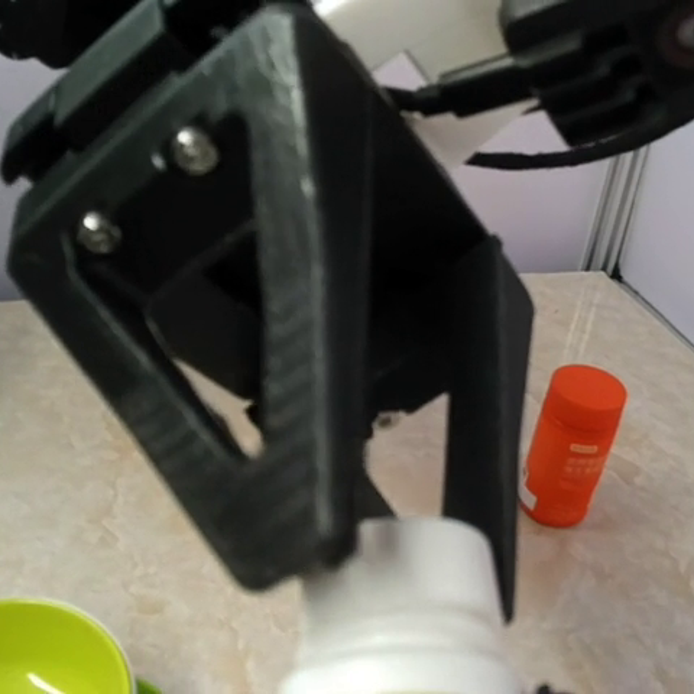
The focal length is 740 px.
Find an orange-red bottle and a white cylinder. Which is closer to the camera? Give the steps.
Orange-red bottle: at (583, 405), depth ≈ 45.8 cm
White cylinder: at (404, 620), depth ≈ 8.5 cm
Comparison: 8.5 < 45.8
Closer to the camera: white cylinder
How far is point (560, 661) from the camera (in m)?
0.413
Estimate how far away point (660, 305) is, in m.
0.868
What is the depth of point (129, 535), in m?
0.455
